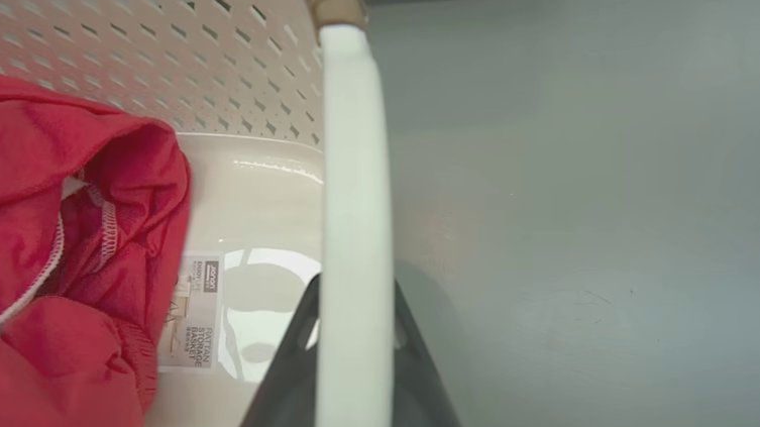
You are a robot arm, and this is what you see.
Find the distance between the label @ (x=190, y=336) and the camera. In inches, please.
In this image, the depth of the label @ (x=190, y=336) is roughly 8.3 in.
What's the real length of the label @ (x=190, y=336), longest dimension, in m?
The actual length of the label @ (x=190, y=336) is close to 0.049 m.
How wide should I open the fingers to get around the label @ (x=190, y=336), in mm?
Side to side, the width of the label @ (x=190, y=336) is about 22 mm.
